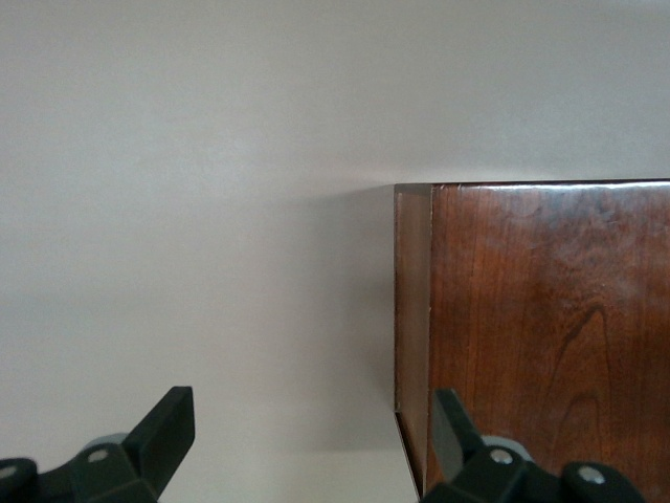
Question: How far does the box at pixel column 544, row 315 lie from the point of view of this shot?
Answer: Its depth is about 0.377 m.

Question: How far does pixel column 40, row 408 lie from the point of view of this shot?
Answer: Its depth is about 0.611 m.

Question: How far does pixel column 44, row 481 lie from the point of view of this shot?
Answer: Its depth is about 0.102 m.

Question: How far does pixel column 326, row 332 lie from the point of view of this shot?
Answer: Its depth is about 0.599 m.

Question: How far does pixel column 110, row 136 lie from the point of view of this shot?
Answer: Its depth is about 0.549 m.

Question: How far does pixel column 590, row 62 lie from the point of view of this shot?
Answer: Its depth is about 0.544 m.

